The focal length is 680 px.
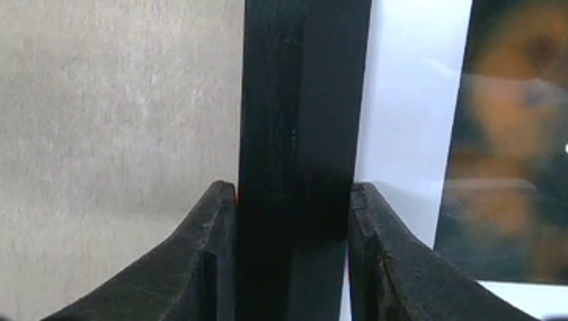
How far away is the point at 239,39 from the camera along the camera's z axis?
0.503 ft

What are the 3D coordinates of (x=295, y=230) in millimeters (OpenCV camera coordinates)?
(2, 14, 138)

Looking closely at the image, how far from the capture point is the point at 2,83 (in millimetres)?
161

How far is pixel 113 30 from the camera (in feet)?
0.505

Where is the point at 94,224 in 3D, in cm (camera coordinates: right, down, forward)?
(-4.8, 1.6, 17.5)

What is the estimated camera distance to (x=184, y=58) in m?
0.156

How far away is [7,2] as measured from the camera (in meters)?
0.152

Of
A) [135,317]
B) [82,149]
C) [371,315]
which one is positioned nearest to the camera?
[135,317]

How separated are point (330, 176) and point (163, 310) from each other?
0.225 feet

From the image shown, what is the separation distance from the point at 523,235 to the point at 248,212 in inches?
2.65

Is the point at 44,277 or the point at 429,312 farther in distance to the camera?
the point at 44,277

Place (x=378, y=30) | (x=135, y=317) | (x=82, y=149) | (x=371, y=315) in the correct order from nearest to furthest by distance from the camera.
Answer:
(x=135, y=317), (x=371, y=315), (x=378, y=30), (x=82, y=149)

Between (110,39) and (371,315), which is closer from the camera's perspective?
(371,315)

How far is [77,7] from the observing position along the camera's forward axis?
0.499 feet

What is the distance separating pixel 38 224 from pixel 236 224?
0.068 m

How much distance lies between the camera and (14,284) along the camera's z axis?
0.603 ft

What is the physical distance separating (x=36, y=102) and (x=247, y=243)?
0.065m

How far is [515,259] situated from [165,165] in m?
0.087

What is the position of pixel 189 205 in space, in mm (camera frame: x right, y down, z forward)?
(-24, 11, 172)

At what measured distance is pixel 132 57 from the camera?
156 mm

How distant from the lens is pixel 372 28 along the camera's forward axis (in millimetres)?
140

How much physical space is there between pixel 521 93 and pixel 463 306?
0.077m

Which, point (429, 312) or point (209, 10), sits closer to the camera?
point (429, 312)
